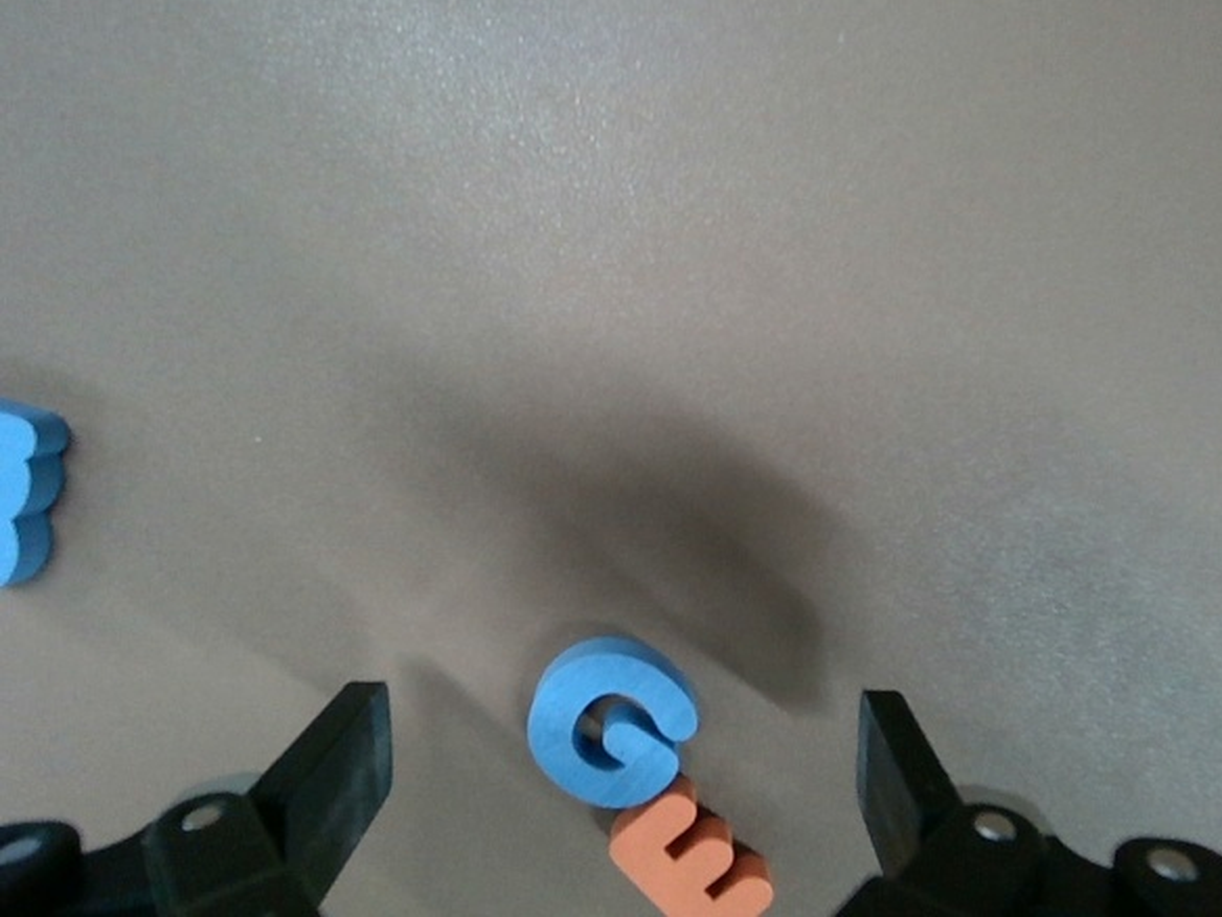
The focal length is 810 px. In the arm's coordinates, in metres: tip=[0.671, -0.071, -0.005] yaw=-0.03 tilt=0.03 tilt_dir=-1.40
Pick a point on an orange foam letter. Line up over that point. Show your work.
Orange foam letter: at (676, 848)
Going straight down, the gripper lands at: (625, 730)
Offset right in the picture ~ 0.010 m
Offset up in the picture ~ -0.025 m
Picture right, in the arm's axes = (cos(yaw), sin(yaw)) = (cos(-0.03), sin(-0.03)) = (1.000, -0.030)
Picture up, in the arm's axes = (-sin(yaw), cos(yaw)) = (0.030, 1.000)
Move = offset right * picture right + offset up * picture up = 0.010 * (1.000, -0.030) + (-0.025) * (0.030, 1.000) = (0.009, -0.025) m
Target = tip + move = (0.671, -0.071) + (0.009, -0.025) = (0.680, -0.096) m
Length of the move = sqrt(0.009**2 + (-0.025)**2) = 0.027 m
Already lined up (within 0.02 m)? 0.027 >= 0.02, so no
